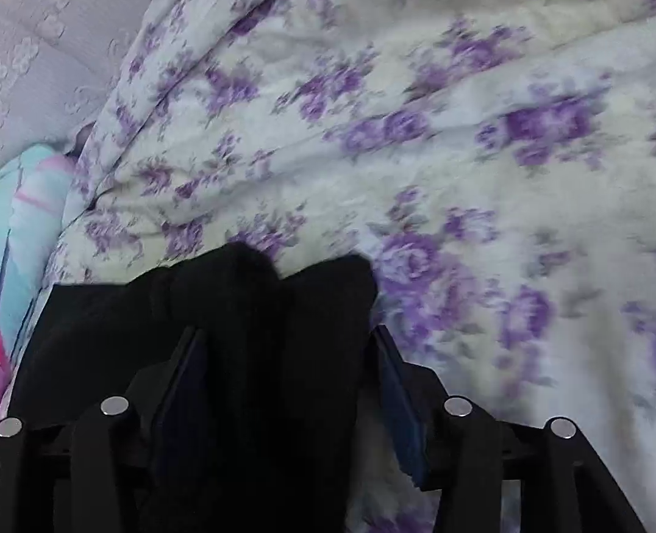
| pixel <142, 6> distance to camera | 26.5 cm |
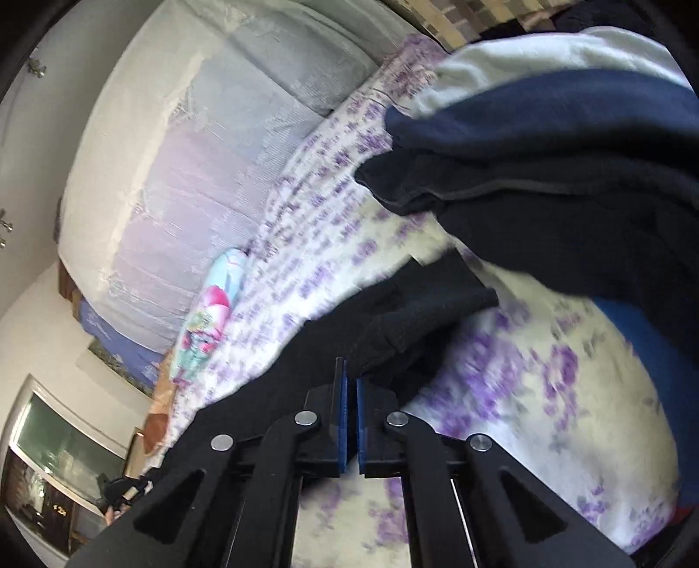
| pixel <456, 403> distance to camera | 12.3 cm |
